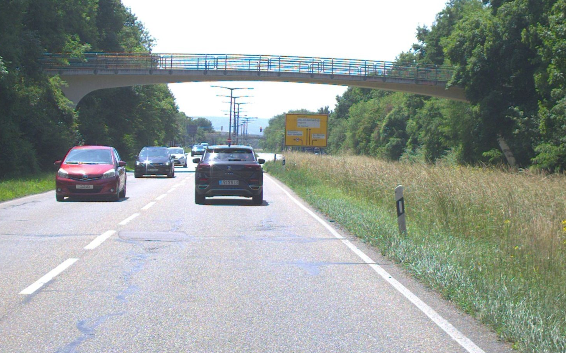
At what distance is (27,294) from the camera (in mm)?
13257

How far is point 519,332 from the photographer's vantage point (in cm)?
1029

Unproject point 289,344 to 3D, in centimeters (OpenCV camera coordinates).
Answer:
(5, 128, 1024)

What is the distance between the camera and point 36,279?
14717mm

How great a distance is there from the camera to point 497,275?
15.4m

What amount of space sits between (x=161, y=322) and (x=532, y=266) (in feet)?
20.3

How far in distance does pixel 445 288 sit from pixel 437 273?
926mm

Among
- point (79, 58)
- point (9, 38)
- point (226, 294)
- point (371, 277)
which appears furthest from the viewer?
point (79, 58)

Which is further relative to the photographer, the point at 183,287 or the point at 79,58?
the point at 79,58

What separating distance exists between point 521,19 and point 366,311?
206 ft

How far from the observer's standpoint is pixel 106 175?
1428 inches

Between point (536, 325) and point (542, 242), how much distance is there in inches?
220

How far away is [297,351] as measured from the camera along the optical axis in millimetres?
9833

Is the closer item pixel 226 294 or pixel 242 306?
pixel 242 306

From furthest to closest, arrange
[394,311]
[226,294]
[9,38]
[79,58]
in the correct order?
[79,58]
[9,38]
[226,294]
[394,311]

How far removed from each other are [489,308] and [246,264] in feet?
17.7

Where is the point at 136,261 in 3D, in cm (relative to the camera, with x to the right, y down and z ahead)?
(-189, 109, 1721)

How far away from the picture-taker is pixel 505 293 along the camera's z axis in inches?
511

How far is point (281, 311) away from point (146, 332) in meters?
1.79

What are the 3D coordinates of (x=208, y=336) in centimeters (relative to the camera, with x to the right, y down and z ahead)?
(-59, 125, 1052)

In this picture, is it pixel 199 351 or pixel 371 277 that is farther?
pixel 371 277

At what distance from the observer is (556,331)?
9.90 metres

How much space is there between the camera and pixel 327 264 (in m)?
17.1
